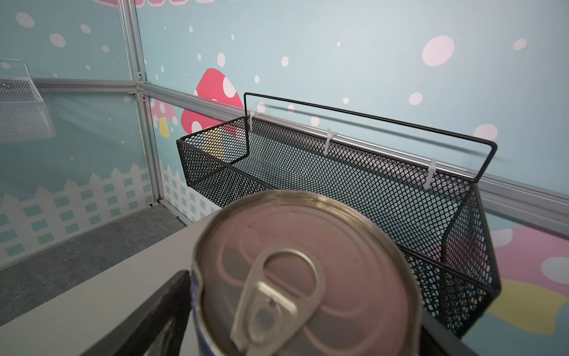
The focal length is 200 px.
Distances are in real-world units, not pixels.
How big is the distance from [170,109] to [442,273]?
741 millimetres

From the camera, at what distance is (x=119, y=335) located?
0.191 feet

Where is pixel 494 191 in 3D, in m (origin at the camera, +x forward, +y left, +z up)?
(0.222, -0.240, -0.023)

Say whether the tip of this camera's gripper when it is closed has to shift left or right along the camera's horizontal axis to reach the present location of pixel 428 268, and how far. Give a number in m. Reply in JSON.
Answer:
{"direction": "right", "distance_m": 0.106}

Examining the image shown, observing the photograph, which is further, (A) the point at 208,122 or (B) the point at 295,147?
(A) the point at 208,122

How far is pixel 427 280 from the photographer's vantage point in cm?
14.5

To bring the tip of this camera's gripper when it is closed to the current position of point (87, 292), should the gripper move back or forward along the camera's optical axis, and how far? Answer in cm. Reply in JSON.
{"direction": "forward", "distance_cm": 5.9}

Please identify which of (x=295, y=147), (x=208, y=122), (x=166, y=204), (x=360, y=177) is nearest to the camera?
(x=360, y=177)

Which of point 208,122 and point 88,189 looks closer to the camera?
point 208,122

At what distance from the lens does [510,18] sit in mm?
206

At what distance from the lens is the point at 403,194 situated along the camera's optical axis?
28.6cm

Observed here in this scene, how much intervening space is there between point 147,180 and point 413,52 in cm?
93.6

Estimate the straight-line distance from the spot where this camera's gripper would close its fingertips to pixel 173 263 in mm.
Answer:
134

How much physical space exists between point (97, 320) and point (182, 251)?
69 mm

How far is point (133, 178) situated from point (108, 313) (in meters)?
0.781

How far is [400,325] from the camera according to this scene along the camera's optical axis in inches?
2.37

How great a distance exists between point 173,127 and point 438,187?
28.22 inches

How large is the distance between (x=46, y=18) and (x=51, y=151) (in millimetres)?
326

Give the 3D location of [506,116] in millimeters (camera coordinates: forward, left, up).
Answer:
(224, -256, 57)

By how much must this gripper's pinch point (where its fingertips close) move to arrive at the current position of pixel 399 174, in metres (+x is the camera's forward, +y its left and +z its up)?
(0.177, -0.164, 0.044)

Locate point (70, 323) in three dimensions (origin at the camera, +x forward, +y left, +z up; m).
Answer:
(0.135, 0.142, -0.098)

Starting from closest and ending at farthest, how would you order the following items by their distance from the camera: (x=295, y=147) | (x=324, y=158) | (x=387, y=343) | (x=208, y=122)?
(x=387, y=343)
(x=324, y=158)
(x=295, y=147)
(x=208, y=122)

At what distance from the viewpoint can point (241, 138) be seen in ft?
1.347

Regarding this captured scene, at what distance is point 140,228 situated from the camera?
2.243 feet

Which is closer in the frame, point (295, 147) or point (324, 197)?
point (324, 197)

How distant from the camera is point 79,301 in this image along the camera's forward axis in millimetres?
147

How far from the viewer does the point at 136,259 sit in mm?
182
